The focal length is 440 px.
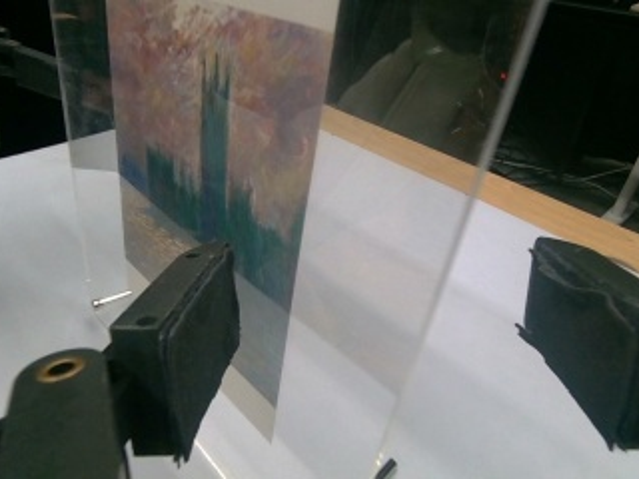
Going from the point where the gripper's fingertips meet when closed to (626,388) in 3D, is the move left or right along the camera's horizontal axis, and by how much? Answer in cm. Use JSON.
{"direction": "right", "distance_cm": 3.2}

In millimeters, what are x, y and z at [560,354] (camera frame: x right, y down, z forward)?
(46, 22, 81)

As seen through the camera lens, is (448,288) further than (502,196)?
No

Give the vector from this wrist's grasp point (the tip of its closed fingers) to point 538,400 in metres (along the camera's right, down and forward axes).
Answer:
(0.121, 0.094, 0.149)

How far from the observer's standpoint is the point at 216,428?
0.253 meters

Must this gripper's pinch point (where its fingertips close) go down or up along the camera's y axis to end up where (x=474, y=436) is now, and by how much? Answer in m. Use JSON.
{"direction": "down", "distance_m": 0.107}

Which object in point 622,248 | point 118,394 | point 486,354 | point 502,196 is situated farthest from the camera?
point 502,196

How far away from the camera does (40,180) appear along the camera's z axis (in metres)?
0.464

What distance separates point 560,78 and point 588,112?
0.536 ft

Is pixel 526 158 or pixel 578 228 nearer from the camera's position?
pixel 578 228

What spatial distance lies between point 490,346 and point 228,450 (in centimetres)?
18.1

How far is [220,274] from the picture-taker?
9.1cm

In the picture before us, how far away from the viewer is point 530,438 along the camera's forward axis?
0.242 meters

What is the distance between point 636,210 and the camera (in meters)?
1.547

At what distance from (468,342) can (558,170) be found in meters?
1.663

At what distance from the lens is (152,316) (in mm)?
69

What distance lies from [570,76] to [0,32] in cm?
172.9

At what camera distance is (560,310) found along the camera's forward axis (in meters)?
0.079

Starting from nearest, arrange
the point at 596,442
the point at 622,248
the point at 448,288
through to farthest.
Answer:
the point at 596,442, the point at 448,288, the point at 622,248

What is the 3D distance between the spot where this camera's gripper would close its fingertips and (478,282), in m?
0.261

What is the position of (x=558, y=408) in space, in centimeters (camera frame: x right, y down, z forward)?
(14.6, 10.3, 25.6)

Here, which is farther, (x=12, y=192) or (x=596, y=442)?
(x=12, y=192)

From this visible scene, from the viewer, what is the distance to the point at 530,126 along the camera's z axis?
1734 mm

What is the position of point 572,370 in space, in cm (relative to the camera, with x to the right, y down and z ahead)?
(4.7, 2.4, 7.7)

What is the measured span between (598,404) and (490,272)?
0.300 m

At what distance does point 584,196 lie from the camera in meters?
1.600

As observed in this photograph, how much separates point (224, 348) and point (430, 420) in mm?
200
